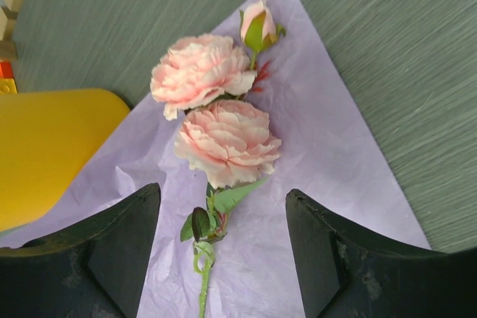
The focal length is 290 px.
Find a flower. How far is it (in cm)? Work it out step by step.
Pixel: (226, 144)
Edges: (188, 160), (268, 127)
Span in the image = √((268 − 188)² + (160 − 127)²) = 87 px
Real span ≈ 6.0 cm
Distance = focal length × real span ÷ span in the image = 290 × 6.0 ÷ 87 = 20.0 cm
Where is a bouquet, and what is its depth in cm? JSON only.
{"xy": [207, 74], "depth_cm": 18.6}
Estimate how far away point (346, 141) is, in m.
0.203
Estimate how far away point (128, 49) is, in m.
0.297
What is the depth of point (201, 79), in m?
0.188
